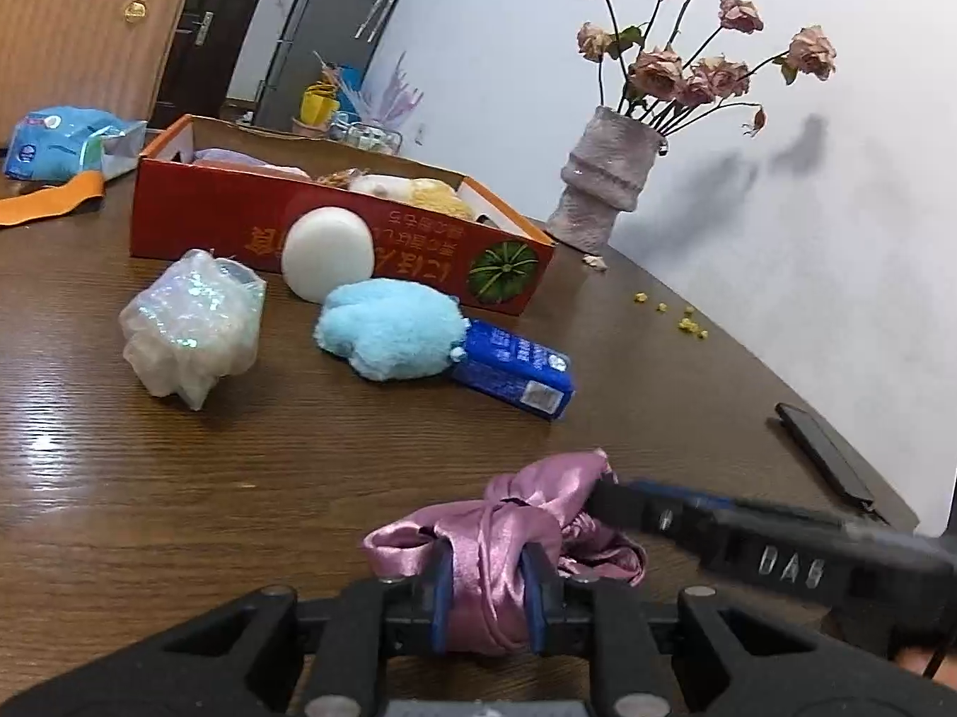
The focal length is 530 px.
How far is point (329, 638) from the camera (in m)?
0.076
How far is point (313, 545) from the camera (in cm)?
18.5
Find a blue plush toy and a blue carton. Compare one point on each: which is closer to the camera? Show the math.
Blue plush toy: at (390, 330), depth ≈ 27.7 cm
Blue carton: at (513, 372), depth ≈ 31.4 cm
Depths: 27.7 < 31.4
Closer to the camera: blue plush toy
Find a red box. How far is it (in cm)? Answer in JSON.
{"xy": [415, 254], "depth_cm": 37.9}
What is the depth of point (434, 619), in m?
0.095
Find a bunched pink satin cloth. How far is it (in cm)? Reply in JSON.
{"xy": [492, 556], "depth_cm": 14.2}
